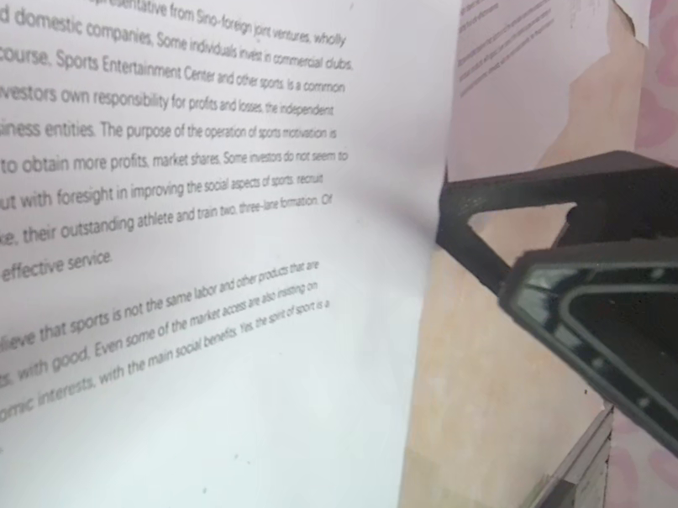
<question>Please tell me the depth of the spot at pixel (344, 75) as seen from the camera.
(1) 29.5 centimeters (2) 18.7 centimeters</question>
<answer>2</answer>
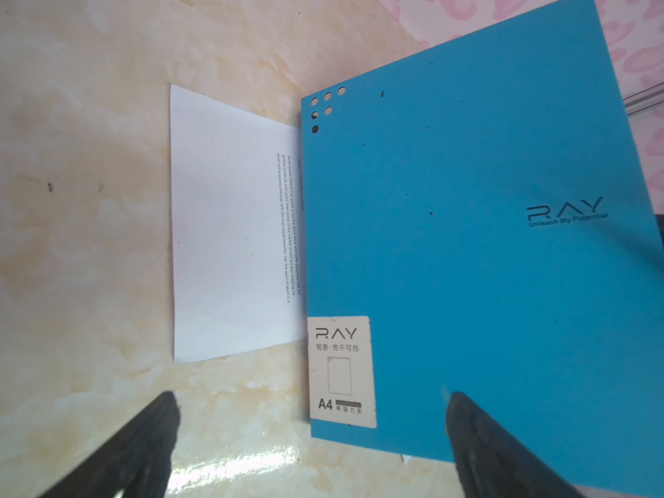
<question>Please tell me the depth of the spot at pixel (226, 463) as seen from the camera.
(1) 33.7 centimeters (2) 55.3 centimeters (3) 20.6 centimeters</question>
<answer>3</answer>
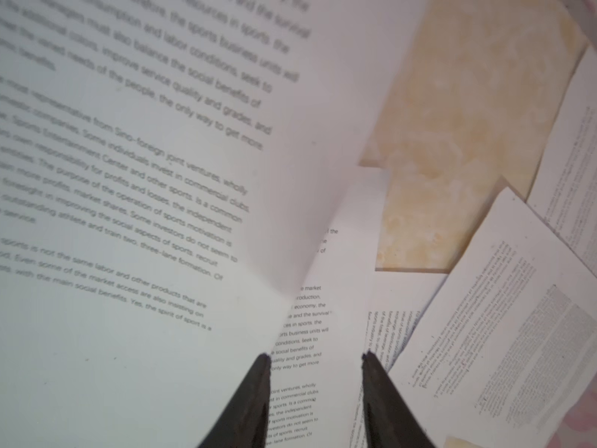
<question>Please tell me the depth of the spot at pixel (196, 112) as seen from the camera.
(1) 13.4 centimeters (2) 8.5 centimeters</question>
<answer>1</answer>
